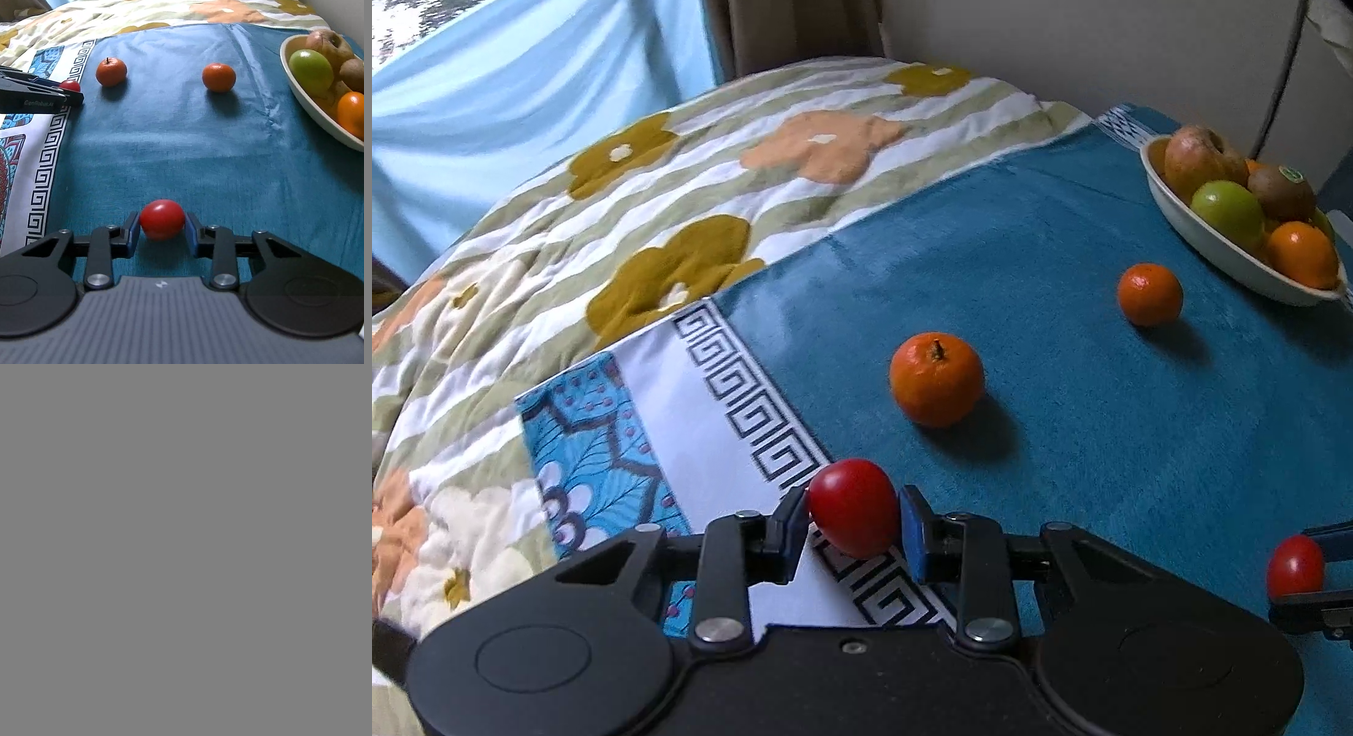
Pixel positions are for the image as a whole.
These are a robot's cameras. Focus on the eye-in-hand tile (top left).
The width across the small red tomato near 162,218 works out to 3.0 cm.
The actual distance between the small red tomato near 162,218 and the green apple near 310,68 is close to 21.3 cm.
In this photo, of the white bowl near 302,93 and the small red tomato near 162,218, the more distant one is the white bowl.
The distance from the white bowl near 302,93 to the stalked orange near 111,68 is 21.5 cm.
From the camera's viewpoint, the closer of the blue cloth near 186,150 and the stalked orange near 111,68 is the blue cloth.
